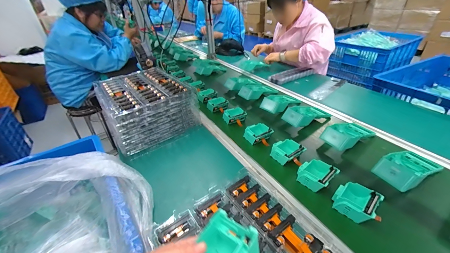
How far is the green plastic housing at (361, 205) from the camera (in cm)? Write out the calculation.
Edge pixels: (332, 197), (381, 219)
Actual size ≈ 12.1 cm
Apparent size = √((381 - 332)² + (219 - 197)²) = 54 px
Focal length ≈ 200 px
Depth = focal length × actual size / apparent size = 200 × 12.1 / 54 = 44.8 cm
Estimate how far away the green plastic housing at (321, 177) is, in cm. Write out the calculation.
Edge pixels: (300, 166), (328, 184)
Actual size ≈ 8.8 cm
Apparent size = √((328 - 300)² + (184 - 166)²) = 33 px
Depth = focal length × actual size / apparent size = 200 × 8.8 / 33 = 53.3 cm
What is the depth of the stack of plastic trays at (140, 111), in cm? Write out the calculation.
Edge pixels: (108, 125), (196, 90)
Actual size ≈ 36.3 cm
Apparent size = √((196 - 108)² + (125 - 90)²) = 95 px
Depth = focal length × actual size / apparent size = 200 × 36.3 / 95 = 76.4 cm
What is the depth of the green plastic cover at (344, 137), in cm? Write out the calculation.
Edge pixels: (319, 137), (375, 134)
Actual size ≈ 18.1 cm
Apparent size = √((375 - 319)² + (137 - 134)²) = 56 px
Depth = focal length × actual size / apparent size = 200 × 18.1 / 56 = 64.6 cm
